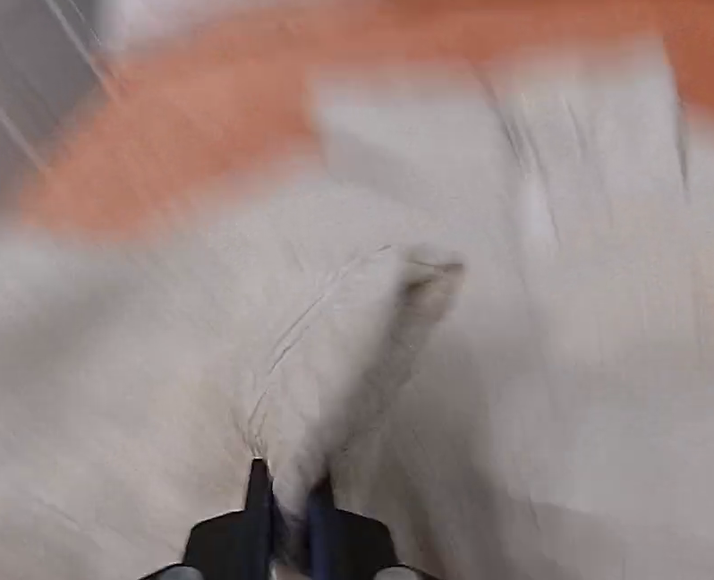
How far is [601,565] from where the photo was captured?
15.0 centimetres

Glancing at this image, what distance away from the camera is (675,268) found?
216 mm

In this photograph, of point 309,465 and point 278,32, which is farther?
point 278,32

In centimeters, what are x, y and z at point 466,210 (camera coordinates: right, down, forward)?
(5.6, -4.0, 27.4)

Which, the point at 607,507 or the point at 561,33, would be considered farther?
the point at 561,33

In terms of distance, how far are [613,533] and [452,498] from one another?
0.195ft

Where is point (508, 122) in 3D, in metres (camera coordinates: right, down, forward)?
(0.090, -0.098, 0.304)

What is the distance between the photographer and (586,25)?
433mm

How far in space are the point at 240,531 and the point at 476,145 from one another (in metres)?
0.247

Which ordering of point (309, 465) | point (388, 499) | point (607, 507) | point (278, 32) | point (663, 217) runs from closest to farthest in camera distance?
point (309, 465) < point (607, 507) < point (388, 499) < point (663, 217) < point (278, 32)

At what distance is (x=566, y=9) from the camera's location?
46.7cm

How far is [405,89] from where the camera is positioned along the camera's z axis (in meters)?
0.320

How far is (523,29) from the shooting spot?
461 mm

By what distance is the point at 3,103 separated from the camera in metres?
1.139

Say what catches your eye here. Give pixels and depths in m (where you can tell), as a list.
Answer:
- bed (560, 19): 0.456 m
- jacket (318, 377)

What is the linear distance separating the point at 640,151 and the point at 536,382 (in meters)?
0.147

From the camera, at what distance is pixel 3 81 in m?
1.135

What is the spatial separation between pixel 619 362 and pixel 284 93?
0.431 metres
